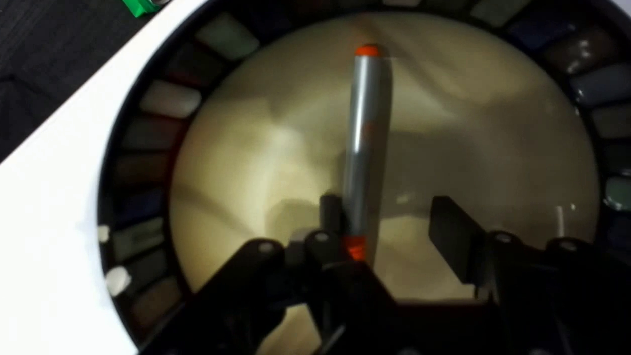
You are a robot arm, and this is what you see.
> In terms of distance to the camera, which is greater: the bowl at (233, 151) or the spot at pixel (25, 221)?
spot at pixel (25, 221)
> Find out if the spot at pixel (441, 260) is farther than 30cm from the camera
Write 1 for yes and 0 for no.
0
> Is the spot at pixel (67, 54) more distant from the camera than 40cm? Write 1 for yes and 0 for no.
1
> What is the distance between the camera and the pen at (363, 106) in cm? Just the number.
14.9
> nearer the camera? the spot at pixel (7, 230) or the spot at pixel (544, 214)
spot at pixel (544, 214)
